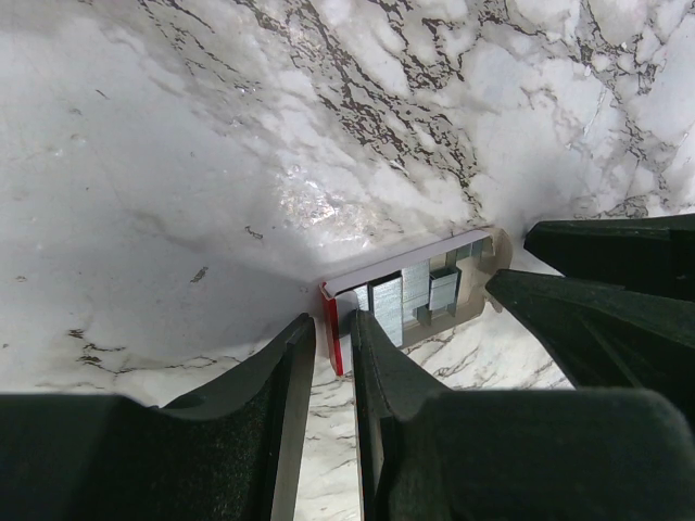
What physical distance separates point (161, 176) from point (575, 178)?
16.1cm

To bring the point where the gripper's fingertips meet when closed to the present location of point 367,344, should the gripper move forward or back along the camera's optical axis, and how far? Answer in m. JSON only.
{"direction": "back", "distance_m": 0.041}

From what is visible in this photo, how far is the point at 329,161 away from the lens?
4.87 inches

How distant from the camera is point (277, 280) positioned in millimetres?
137

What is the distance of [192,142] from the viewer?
0.104 metres

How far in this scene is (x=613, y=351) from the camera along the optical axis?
5.27 inches

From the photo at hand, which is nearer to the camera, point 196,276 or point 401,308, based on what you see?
point 196,276

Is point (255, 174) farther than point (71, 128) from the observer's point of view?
Yes

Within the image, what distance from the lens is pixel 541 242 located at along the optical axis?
177 millimetres

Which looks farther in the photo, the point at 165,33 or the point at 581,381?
the point at 581,381

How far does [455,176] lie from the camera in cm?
14.9

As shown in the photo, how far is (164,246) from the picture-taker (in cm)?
11.4

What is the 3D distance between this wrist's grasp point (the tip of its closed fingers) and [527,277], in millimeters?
72

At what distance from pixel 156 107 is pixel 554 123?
0.136 meters

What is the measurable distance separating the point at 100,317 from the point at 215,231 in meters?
0.039

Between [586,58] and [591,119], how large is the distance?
1.01 inches

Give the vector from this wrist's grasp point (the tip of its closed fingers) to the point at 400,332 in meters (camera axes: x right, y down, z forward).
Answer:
(0.026, 0.007, 0.017)

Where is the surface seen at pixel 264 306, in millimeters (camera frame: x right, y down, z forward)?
(-28, 13, 139)

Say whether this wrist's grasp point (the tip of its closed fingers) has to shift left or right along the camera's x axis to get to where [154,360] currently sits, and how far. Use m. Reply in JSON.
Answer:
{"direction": "left", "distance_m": 0.054}

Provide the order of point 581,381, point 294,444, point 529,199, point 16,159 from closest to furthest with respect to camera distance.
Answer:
point 16,159 → point 294,444 → point 581,381 → point 529,199

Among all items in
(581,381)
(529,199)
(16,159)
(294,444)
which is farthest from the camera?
(529,199)

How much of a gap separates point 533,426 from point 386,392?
4.7 centimetres

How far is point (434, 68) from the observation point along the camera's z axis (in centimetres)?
12.4

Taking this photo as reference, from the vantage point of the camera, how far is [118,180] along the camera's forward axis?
10.1 cm

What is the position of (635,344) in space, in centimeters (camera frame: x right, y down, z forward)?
(8.5, 2.3, 12.6)

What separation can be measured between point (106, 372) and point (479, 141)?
0.140 m

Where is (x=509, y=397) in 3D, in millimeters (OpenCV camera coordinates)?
(13, 10, 34)
